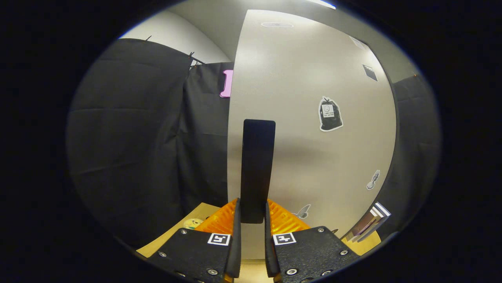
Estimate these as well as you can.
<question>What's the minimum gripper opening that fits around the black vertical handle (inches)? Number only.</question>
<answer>1.2</answer>
